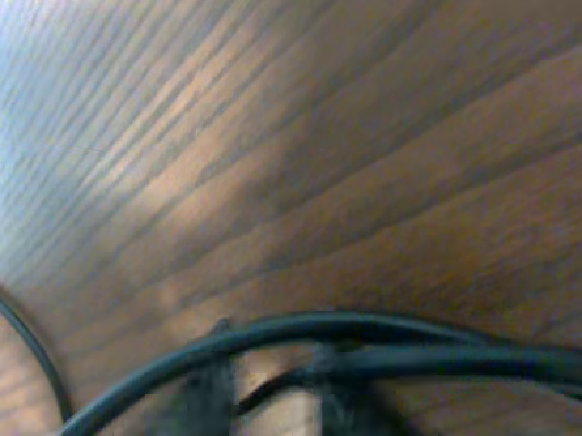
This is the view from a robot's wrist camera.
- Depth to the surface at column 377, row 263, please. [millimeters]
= 95
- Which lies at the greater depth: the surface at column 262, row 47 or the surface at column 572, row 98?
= surface at column 262, row 47
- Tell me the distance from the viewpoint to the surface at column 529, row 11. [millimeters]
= 75
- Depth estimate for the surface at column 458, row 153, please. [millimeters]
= 84
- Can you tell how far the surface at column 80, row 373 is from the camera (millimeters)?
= 165
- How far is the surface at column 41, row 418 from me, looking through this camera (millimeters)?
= 187
